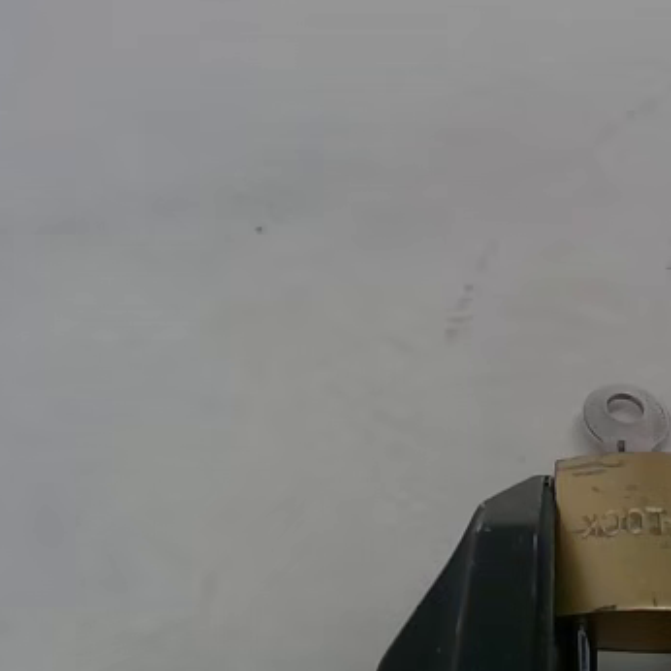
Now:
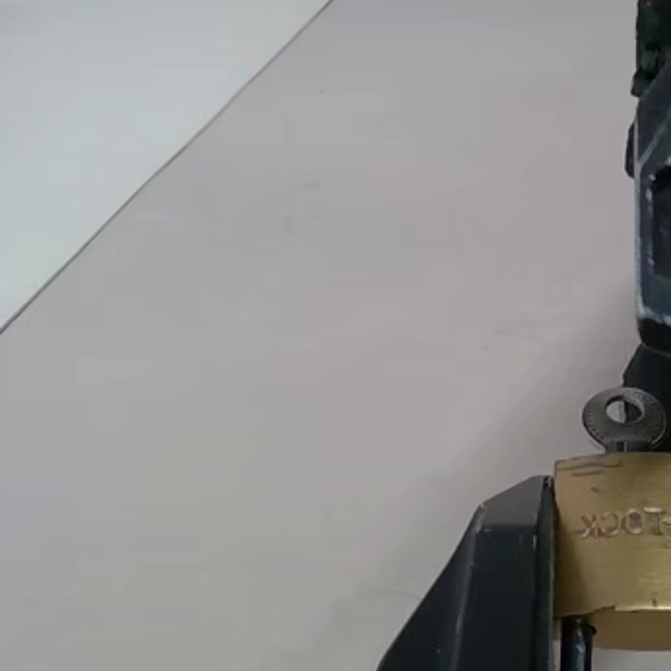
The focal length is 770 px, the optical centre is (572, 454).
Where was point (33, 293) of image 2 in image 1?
out of view
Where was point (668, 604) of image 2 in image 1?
moved
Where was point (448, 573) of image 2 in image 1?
on the gripper
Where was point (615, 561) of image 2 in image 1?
moved
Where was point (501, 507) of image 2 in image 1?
on the gripper
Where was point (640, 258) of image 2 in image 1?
moved
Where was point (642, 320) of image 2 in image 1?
moved
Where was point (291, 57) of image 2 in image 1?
out of view
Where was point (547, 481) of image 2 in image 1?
on the gripper
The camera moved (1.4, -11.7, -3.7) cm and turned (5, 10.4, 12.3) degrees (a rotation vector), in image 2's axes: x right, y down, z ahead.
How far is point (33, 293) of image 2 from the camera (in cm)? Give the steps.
In image 1: out of view, so can't triangulate
Depth by eye ≈ 30.1 cm
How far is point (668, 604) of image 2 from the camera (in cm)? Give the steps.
In image 1: it moved, so can't triangulate
Depth by eye ≈ 8.7 cm
